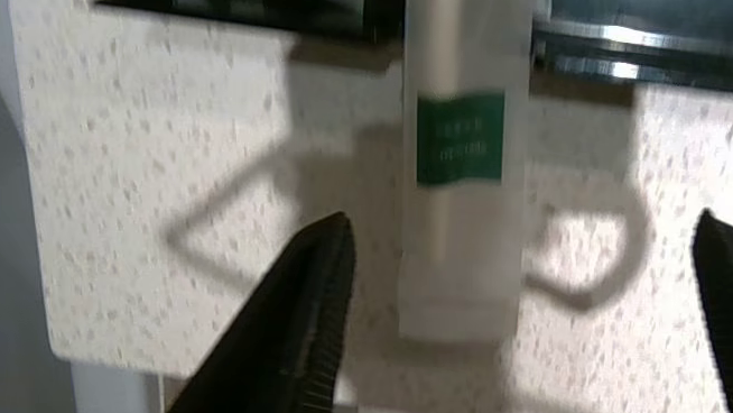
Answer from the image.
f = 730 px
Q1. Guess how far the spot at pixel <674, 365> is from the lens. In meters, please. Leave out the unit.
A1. 0.274

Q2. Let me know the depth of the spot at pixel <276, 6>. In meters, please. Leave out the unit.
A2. 0.239

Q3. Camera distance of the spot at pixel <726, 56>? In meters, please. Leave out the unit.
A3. 0.225

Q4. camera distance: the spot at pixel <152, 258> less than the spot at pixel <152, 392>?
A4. yep

